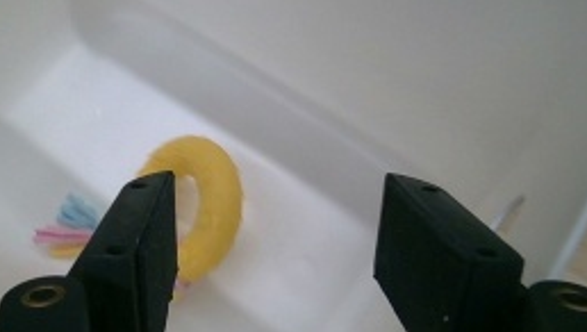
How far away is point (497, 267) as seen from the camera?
2.98 inches

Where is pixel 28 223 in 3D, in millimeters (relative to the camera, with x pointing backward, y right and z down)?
(-256, -146, 32)

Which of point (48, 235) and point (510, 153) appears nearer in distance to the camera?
point (510, 153)

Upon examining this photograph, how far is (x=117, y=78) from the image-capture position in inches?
11.52

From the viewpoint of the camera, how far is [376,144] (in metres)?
0.270

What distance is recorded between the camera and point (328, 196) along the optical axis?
0.877 feet

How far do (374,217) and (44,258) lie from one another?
0.176 m

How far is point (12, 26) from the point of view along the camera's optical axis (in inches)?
10.27

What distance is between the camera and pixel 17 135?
275 mm

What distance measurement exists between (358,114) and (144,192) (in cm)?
18.9

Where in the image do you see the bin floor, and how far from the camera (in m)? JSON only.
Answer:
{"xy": [98, 117], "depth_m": 0.282}

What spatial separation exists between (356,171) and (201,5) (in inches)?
5.02

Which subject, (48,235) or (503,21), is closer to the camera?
(503,21)

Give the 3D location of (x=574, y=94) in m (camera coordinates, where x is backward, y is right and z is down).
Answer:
(-0.169, 0.089, -0.022)

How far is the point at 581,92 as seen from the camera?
165 millimetres

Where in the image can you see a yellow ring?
[205,201]

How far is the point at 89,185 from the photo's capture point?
0.870ft

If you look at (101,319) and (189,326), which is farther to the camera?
(189,326)

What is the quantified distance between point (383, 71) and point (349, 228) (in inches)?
3.16
